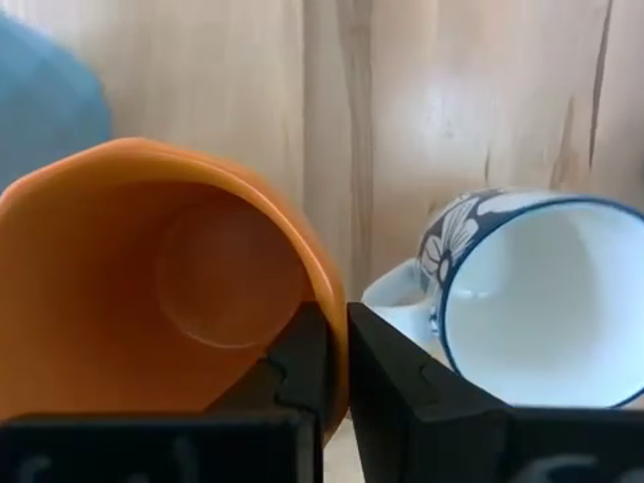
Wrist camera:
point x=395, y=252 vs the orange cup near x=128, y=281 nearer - the orange cup near x=128, y=281
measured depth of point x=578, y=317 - 18 cm
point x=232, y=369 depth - 15 cm
